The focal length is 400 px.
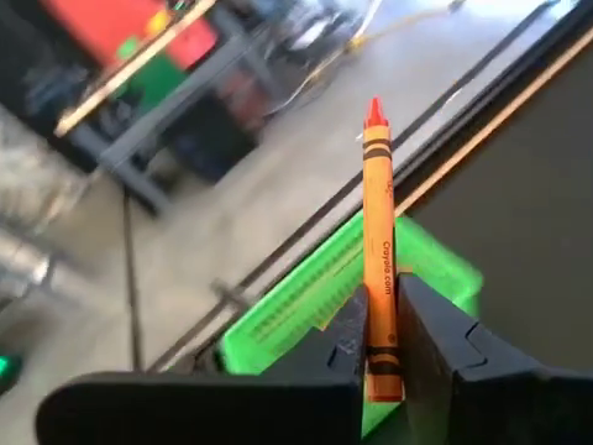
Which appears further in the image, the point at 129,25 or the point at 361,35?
the point at 361,35

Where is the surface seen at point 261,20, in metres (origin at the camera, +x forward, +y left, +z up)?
(2.679, 0.225, 1.334)

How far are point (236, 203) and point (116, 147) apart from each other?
2.854 ft

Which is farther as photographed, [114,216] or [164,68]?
[114,216]

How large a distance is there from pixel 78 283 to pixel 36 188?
91.6 cm

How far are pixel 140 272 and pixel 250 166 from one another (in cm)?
93.3

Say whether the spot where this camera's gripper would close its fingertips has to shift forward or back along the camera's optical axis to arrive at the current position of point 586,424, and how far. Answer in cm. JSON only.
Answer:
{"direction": "back", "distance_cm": 7.6}

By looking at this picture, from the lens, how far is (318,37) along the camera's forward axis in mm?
2843

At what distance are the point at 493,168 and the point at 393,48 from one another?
2.489 meters

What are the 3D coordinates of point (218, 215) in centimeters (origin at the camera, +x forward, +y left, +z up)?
(242.4, 45.5, 3.9)

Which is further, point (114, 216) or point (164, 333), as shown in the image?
point (114, 216)

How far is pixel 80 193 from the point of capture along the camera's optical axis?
134.95 inches

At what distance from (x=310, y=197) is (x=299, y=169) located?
0.957 feet

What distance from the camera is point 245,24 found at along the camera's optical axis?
263.0 centimetres

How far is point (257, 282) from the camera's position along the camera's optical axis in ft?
5.942

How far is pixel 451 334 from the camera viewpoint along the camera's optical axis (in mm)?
68

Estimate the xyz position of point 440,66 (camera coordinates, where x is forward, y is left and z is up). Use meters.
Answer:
(2.056, -0.765, 0.830)

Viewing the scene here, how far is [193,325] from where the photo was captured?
1.871 meters

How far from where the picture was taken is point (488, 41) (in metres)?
1.932

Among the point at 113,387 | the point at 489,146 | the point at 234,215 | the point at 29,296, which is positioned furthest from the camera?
the point at 29,296

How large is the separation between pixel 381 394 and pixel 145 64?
273.1 centimetres

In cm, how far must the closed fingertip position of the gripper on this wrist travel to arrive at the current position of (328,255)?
19.0

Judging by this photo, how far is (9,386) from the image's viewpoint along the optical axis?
8.459 feet

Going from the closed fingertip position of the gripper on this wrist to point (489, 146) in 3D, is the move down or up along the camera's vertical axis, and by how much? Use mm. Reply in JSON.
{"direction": "up", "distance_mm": 86}

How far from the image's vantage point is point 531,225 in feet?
0.859

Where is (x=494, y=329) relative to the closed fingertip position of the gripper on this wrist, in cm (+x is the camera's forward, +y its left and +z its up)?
(12.6, -10.0, -4.6)

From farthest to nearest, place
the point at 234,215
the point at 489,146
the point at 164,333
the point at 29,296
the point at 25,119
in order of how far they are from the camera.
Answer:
the point at 29,296
the point at 25,119
the point at 234,215
the point at 164,333
the point at 489,146
